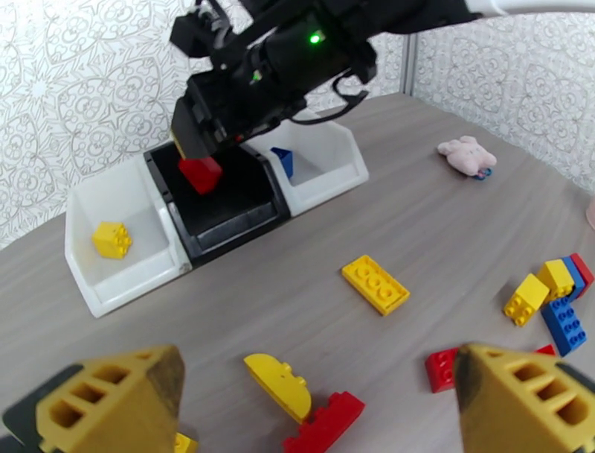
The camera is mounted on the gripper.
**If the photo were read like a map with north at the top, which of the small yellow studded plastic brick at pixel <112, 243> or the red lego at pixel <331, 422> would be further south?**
the red lego

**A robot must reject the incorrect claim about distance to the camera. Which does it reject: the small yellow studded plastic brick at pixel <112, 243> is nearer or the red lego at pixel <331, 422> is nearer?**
the small yellow studded plastic brick is nearer

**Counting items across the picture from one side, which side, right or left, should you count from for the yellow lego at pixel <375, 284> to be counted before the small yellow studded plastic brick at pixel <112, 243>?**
right

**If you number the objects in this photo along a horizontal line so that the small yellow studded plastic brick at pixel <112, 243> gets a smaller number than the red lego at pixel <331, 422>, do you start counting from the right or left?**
left

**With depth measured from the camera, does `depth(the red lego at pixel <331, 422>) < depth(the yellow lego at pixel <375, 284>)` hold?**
yes

